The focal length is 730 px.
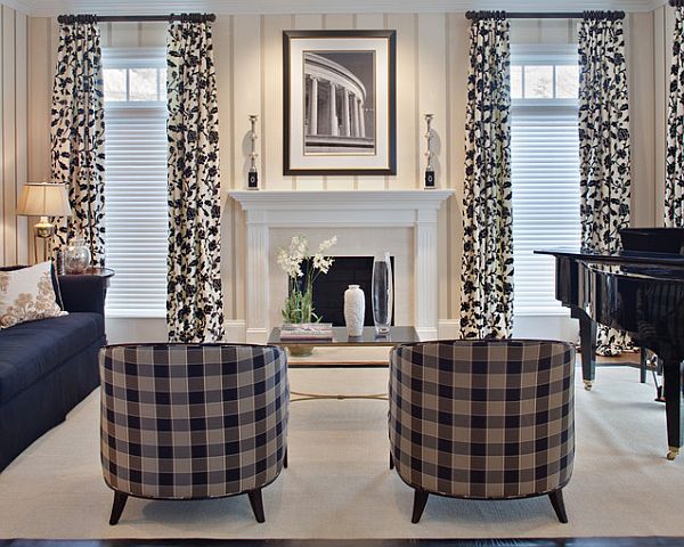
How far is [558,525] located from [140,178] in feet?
16.2

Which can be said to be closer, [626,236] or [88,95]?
[626,236]

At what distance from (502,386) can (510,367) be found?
0.26 ft

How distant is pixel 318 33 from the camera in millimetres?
6367

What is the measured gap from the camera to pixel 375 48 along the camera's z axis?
6.38m

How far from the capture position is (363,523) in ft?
9.36

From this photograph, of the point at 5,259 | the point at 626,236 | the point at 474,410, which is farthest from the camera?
the point at 5,259

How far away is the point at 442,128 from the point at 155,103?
2573 millimetres

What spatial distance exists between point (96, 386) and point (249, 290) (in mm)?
1727

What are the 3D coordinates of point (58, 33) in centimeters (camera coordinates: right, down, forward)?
(-250, -212, 641)

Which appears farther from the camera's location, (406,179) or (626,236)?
(406,179)

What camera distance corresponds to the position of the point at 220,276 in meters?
6.45

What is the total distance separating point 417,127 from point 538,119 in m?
1.10

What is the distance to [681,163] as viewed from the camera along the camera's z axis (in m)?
5.81

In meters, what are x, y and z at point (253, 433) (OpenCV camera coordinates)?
(-0.34, 0.61, 2.78)

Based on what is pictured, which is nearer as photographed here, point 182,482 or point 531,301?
point 182,482

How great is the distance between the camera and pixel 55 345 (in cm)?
418

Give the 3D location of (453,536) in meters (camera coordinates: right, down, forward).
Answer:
(0.42, 0.99, 2.74)

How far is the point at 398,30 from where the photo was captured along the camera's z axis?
6391 mm

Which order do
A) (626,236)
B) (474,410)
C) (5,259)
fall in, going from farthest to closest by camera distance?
(5,259) > (626,236) > (474,410)

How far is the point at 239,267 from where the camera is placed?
652 centimetres

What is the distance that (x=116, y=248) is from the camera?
21.6 ft

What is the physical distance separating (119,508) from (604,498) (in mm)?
2014
